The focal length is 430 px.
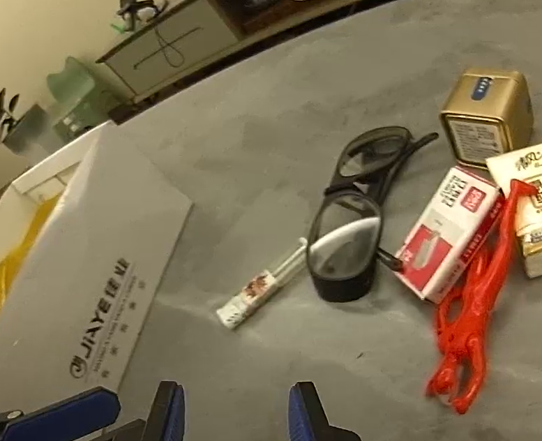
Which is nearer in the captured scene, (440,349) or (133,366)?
(440,349)

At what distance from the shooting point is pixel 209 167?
0.461 metres

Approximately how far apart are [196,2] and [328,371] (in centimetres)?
157.7

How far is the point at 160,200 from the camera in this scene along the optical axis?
38.8cm

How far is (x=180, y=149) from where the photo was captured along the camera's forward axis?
0.534m

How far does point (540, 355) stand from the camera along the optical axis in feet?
0.566

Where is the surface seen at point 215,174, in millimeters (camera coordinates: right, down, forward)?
(-57, -48, 442)

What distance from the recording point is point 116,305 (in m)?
0.326

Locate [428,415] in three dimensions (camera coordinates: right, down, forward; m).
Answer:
(0.080, 0.092, 0.185)

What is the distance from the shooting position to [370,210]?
25.7 cm

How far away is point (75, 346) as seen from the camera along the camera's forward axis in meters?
0.285

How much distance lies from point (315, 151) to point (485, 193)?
190 millimetres

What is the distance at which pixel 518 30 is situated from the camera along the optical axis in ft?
1.090

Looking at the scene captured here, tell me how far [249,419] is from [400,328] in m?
0.104

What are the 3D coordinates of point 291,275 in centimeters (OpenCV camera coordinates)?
(1.4, 3.8, 29.2)

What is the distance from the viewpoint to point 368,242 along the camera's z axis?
0.808 ft

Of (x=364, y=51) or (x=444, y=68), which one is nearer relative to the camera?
(x=444, y=68)

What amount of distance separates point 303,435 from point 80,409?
117 millimetres

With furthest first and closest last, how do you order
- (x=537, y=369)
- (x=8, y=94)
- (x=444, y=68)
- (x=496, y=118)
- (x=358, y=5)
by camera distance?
1. (x=8, y=94)
2. (x=358, y=5)
3. (x=444, y=68)
4. (x=496, y=118)
5. (x=537, y=369)

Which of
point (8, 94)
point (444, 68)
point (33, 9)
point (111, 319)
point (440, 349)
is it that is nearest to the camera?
point (440, 349)

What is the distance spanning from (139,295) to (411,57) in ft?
1.118

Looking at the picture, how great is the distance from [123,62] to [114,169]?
1638mm

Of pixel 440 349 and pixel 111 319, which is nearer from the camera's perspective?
pixel 440 349
